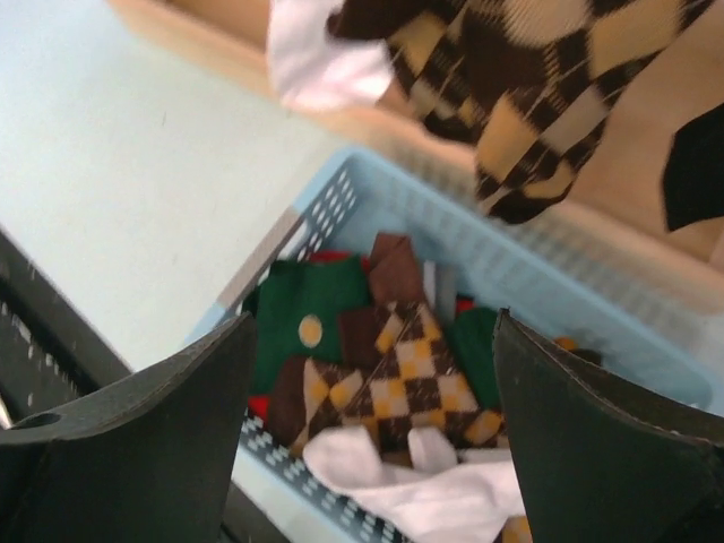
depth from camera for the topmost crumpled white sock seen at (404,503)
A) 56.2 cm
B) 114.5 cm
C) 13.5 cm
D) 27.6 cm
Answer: D) 27.6 cm
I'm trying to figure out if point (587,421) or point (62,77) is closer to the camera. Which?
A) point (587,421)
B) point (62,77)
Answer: A) point (587,421)
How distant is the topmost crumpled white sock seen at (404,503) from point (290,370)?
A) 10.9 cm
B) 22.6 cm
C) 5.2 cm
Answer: A) 10.9 cm
